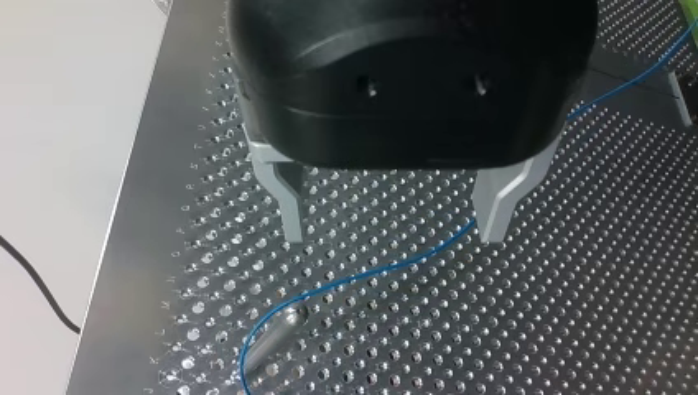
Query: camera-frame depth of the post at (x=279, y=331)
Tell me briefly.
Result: Estimated at 0.249 m.
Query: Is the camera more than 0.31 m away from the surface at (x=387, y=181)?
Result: yes
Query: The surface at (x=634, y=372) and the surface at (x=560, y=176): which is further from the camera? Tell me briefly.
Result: The surface at (x=560, y=176), I'd say.
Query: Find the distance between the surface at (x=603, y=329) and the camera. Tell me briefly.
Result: 0.507 m or so.
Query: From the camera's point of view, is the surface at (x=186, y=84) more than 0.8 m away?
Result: no
